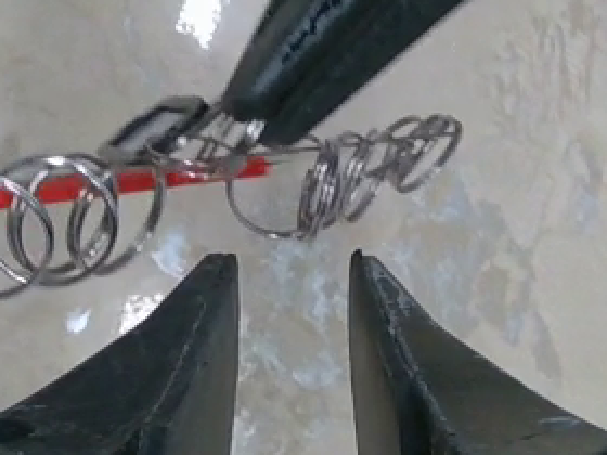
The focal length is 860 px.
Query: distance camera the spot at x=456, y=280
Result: Looks like 40.6 centimeters.
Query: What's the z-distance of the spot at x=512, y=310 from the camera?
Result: 41.5 centimeters, roughly.
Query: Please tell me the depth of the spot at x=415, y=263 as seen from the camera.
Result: The camera is 39.9 centimeters from the spot at x=415, y=263.
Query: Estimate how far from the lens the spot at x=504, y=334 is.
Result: Close to 41.1 centimeters.
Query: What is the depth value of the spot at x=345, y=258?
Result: The spot at x=345, y=258 sits about 38.7 centimeters away.
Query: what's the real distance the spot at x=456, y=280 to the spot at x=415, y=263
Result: About 2.3 centimeters.
